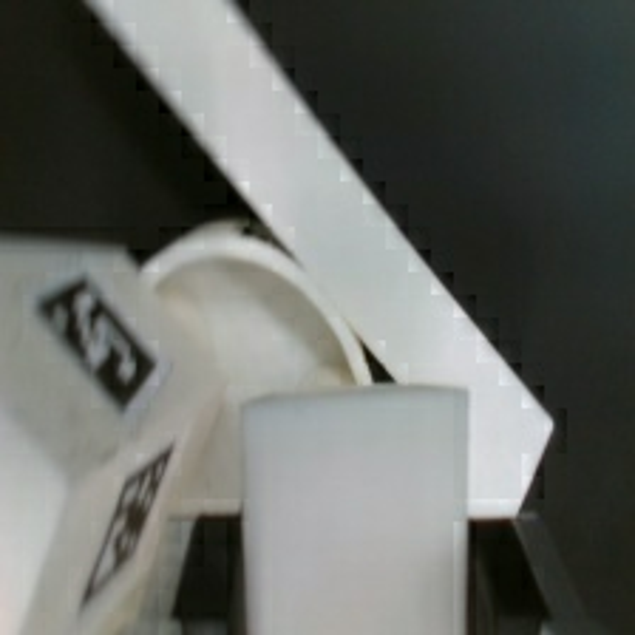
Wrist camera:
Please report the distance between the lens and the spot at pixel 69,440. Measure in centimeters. 6.8
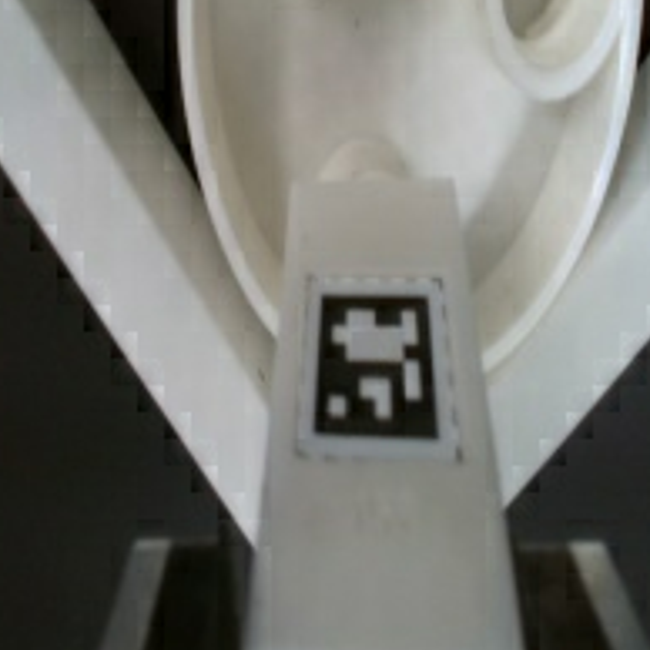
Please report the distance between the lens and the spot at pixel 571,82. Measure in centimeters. 11.6
